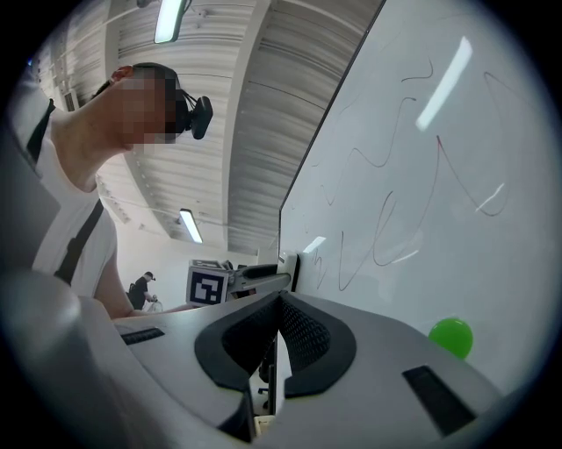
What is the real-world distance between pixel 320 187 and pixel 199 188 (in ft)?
7.854

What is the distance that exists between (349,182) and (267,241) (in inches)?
136.52

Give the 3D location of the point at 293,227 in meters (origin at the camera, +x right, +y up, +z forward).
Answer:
(0.038, -0.015, 0.378)

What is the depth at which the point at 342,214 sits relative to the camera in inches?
7.00

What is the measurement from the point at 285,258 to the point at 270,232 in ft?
9.627

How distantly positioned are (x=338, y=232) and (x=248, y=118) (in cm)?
166.1

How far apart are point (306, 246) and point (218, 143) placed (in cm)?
183.0

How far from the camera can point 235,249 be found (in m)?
3.782

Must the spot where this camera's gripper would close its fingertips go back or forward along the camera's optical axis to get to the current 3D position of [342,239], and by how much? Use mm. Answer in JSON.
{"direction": "forward", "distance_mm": 61}

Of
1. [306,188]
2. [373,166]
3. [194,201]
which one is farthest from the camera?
[194,201]

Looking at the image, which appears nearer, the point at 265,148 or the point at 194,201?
the point at 265,148

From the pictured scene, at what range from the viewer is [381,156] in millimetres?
119

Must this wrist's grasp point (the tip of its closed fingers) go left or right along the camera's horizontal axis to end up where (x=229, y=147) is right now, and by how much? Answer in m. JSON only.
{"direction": "left", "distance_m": 0.564}

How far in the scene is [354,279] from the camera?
0.425 feet

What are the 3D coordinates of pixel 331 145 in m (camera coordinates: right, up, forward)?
(0.105, 0.159, 0.240)

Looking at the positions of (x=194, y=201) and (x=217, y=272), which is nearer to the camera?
(x=217, y=272)

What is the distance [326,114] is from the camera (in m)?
0.278

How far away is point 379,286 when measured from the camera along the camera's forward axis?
9.7 cm

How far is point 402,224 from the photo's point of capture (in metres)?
0.089

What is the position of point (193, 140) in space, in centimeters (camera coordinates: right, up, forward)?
(-115.0, 108.3, 140.3)

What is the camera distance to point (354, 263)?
0.448 feet

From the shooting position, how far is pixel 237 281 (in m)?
0.226

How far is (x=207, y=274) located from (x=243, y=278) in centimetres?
7.6

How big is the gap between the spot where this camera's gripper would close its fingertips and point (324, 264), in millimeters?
115

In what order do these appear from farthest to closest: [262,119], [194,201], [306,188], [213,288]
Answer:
[194,201] > [262,119] > [306,188] > [213,288]

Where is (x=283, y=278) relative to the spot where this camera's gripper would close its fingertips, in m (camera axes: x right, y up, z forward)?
(0.012, -0.058, 0.142)

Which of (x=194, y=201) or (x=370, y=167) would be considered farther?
(x=194, y=201)
